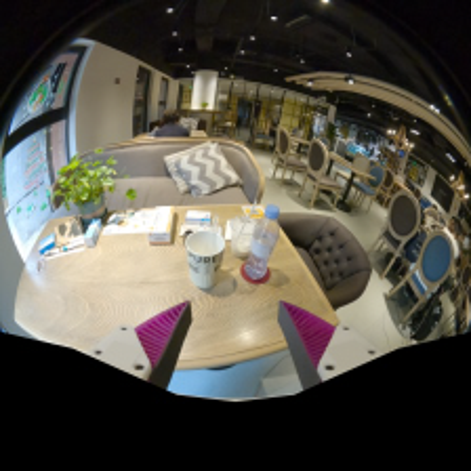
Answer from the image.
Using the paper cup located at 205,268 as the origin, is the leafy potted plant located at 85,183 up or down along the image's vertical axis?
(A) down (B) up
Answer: (B)
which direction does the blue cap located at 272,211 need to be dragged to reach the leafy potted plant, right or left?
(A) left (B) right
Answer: (A)
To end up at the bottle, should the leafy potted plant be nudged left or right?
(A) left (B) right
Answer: (B)
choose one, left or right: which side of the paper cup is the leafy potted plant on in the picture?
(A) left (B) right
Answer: (A)
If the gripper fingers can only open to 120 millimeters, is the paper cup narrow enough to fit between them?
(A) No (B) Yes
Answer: (B)
